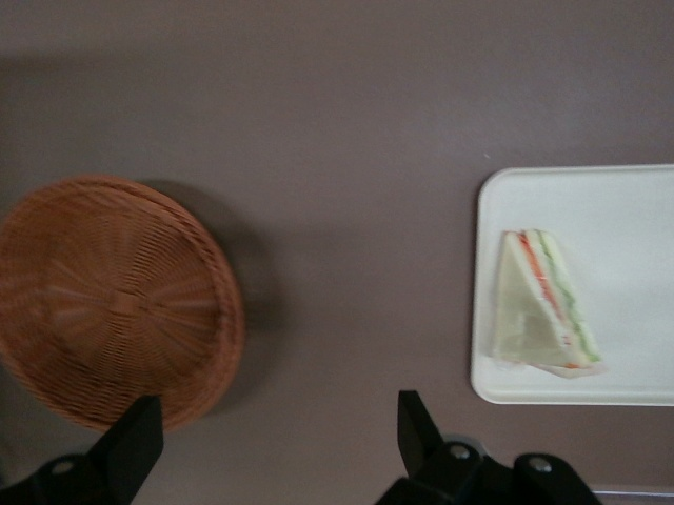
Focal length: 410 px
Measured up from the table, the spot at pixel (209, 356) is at 0.017 m.
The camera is 0.445 m above the table.
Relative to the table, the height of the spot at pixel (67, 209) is 0.030 m.
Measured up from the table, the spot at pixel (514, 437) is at 0.000 m.
